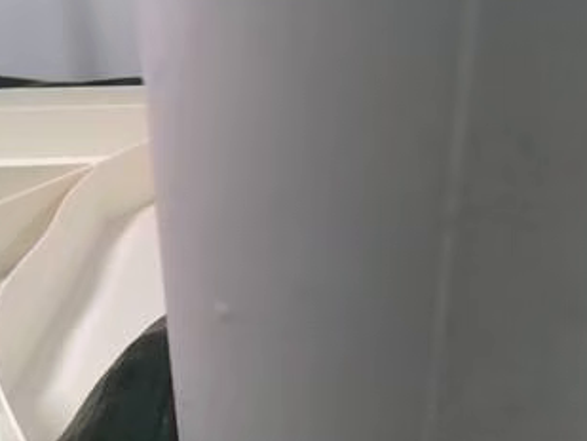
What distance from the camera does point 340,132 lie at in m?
0.051

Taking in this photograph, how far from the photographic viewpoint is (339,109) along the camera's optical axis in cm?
5.0

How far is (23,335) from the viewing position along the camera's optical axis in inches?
11.48

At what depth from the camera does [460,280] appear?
0.173 ft

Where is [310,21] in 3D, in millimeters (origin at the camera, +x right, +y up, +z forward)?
(1, 12, 49)

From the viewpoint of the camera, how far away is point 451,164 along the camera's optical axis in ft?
0.163

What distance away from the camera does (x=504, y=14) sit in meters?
0.045

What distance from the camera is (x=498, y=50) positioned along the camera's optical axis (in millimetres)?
46

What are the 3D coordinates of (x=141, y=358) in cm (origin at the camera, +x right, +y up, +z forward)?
(-1.4, -1.3, 7.2)

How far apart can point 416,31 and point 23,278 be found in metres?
0.293

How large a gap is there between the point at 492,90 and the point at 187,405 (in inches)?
1.23

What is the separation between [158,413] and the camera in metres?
0.065

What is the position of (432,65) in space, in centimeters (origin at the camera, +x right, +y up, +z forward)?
(0.8, 0.9, 4.7)

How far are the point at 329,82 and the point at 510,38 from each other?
0.011 meters

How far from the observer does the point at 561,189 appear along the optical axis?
0.050 meters
